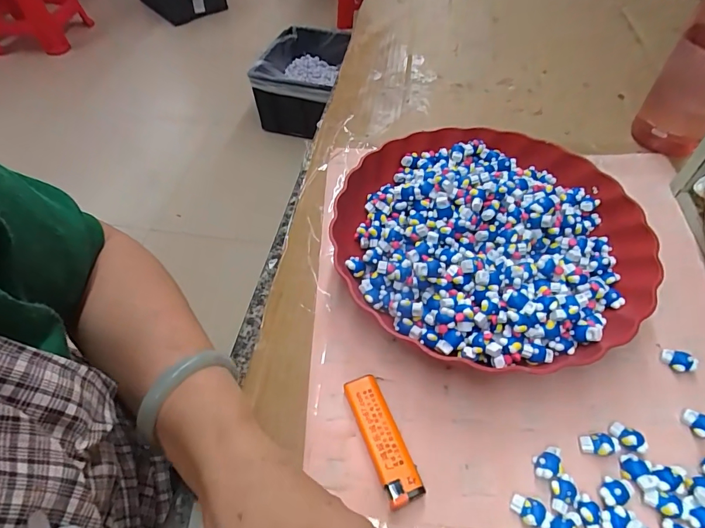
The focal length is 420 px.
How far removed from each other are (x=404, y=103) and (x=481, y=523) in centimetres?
45.9

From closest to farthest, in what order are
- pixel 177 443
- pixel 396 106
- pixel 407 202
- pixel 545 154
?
pixel 177 443
pixel 407 202
pixel 545 154
pixel 396 106

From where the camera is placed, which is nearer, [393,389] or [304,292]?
[393,389]

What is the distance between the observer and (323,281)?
363 millimetres

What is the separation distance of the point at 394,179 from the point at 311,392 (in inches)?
8.61

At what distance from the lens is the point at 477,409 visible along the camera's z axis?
0.956ft

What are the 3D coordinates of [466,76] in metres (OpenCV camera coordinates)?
(0.157, -0.258, 0.584)

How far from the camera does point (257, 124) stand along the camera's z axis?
2.075m

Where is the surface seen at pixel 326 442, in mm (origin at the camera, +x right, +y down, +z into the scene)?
(-17, 118, 281)

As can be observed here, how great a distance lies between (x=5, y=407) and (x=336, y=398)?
0.184 meters

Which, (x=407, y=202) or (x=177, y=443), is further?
(x=407, y=202)

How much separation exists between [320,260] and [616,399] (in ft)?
0.822

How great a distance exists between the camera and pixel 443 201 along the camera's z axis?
13.52 inches

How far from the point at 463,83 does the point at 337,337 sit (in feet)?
1.378

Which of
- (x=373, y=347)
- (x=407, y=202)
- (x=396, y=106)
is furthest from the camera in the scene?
(x=396, y=106)

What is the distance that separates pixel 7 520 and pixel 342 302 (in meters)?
0.233

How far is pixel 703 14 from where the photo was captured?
1.311 ft

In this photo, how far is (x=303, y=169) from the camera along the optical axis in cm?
47.1

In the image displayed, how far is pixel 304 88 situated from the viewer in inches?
63.79

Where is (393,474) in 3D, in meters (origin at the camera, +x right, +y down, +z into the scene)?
(0.025, 0.127, 0.256)

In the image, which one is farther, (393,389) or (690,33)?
(690,33)

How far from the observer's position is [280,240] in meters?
0.402

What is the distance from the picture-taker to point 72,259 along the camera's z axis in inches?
10.93
